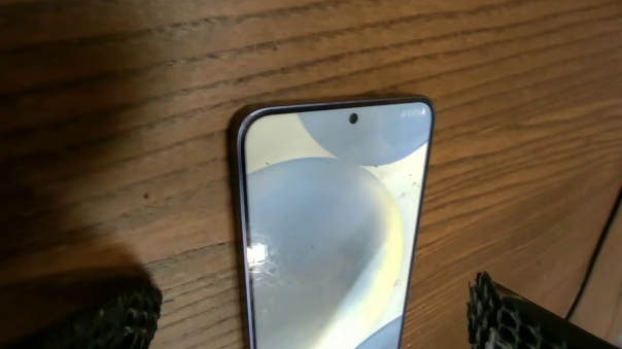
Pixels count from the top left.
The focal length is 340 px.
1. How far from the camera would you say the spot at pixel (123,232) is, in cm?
8.9 cm.
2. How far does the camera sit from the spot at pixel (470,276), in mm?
199 mm or so.
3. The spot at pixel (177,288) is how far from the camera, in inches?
Close to 4.0 in.
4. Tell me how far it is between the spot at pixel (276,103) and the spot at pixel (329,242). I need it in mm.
Best guess: 51 mm.
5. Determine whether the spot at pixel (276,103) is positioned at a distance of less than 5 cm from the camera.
nope
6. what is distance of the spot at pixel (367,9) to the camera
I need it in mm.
About 105 mm from the camera.
